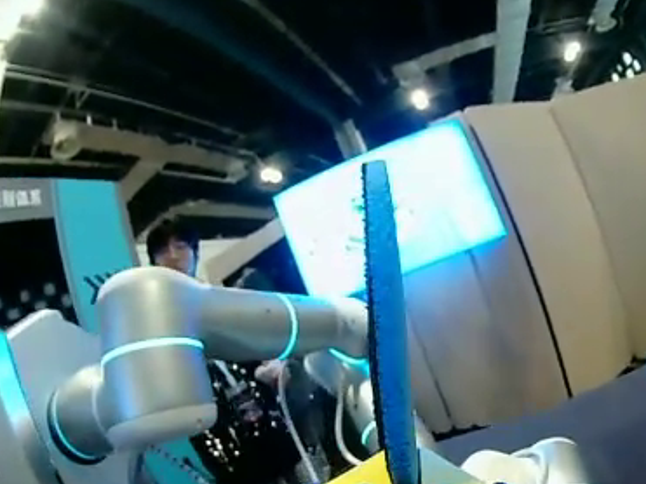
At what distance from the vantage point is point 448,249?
1.70 meters

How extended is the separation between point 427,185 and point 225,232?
4.91 metres

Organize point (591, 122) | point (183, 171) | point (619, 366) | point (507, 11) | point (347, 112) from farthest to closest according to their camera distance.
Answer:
point (347, 112) → point (183, 171) → point (507, 11) → point (591, 122) → point (619, 366)

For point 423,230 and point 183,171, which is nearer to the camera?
point 423,230

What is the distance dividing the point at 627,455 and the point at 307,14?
440.6 cm

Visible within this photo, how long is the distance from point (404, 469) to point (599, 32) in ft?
21.19

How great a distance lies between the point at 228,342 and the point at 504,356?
67.38 inches

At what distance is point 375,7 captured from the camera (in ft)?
12.12

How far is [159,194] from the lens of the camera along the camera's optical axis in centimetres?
522.7

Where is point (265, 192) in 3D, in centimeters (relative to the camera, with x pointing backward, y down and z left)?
(-605.8, -83.8, 97.0)

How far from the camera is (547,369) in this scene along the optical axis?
1558 millimetres

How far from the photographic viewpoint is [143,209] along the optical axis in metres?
5.07

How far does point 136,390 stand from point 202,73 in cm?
429.6

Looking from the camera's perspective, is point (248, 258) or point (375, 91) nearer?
point (248, 258)

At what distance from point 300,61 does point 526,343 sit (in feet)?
13.39

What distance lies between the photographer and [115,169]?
4179 mm

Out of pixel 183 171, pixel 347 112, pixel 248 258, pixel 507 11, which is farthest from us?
pixel 347 112

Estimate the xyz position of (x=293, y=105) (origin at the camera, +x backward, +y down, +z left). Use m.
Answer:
(-4.999, -1.951, 0.492)

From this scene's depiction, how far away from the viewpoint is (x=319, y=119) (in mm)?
5459

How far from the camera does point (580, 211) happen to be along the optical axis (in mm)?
1718

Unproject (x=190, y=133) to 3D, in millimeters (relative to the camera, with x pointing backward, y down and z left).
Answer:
(-4651, -1519, 1841)

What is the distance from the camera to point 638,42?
10.965 ft

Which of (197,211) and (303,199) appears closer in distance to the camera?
(303,199)
